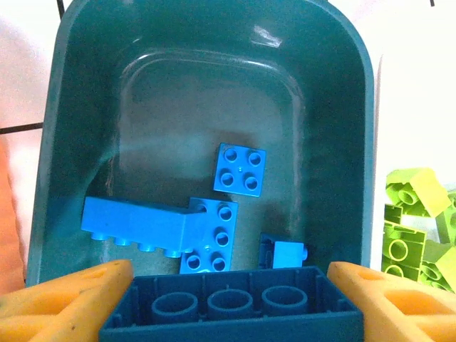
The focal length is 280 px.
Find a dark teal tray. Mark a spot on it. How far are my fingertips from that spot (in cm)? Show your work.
Where the fingertips would meet: pixel (230, 275), depth ≈ 9.4 cm
Dark teal tray: pixel (85, 85), depth ≈ 15.6 cm
Ahead = object depth − fingertip depth = 15.6 − 9.4 = 6.2 cm
Right of the fingertips ≈ -8.0 cm
Down from the fingertips ≈ -8.3 cm
Distance = √(ahead² + right² + down²) = √(6.2² + (-8.0)² + (-8.3)²) = 13.1 cm
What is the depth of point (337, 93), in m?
0.177
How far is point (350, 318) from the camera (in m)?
0.064
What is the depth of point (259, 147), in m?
0.212
